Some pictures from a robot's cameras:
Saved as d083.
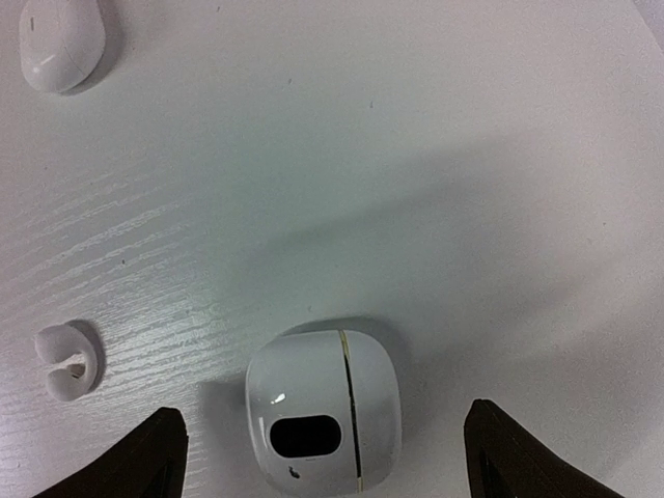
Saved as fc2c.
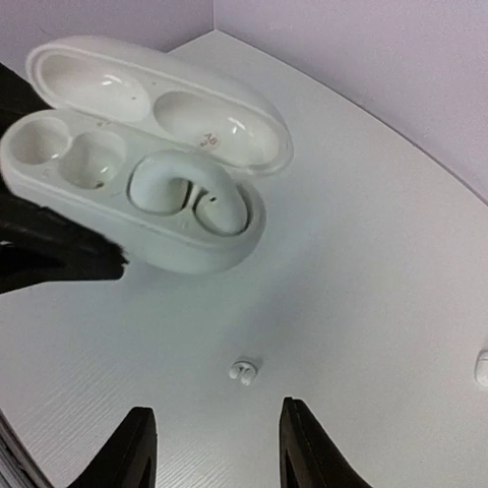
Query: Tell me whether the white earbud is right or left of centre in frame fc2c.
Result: Left.
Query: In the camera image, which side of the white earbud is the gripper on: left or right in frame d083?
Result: Right.
